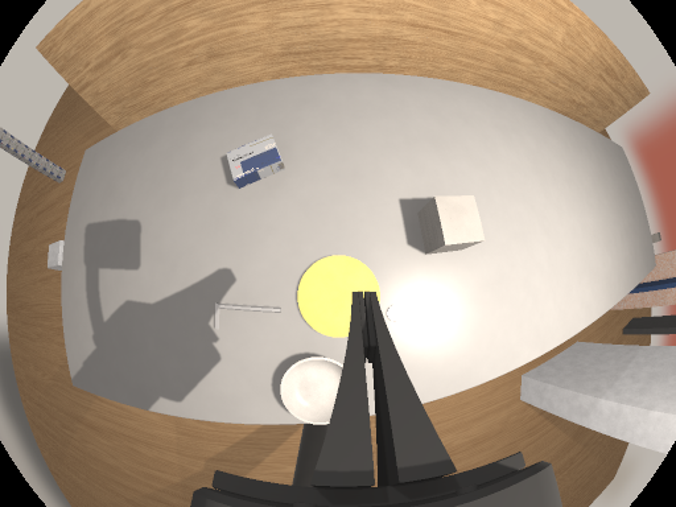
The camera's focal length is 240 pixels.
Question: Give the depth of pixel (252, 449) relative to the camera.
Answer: 35.8 inches.

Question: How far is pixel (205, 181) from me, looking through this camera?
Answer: 11.9 inches.

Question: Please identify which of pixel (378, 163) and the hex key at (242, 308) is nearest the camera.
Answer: The hex key at (242, 308).

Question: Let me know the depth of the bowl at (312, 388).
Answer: 10.1 inches.

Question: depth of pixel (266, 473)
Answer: 34.6 inches.

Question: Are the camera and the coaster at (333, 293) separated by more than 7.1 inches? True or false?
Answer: True.

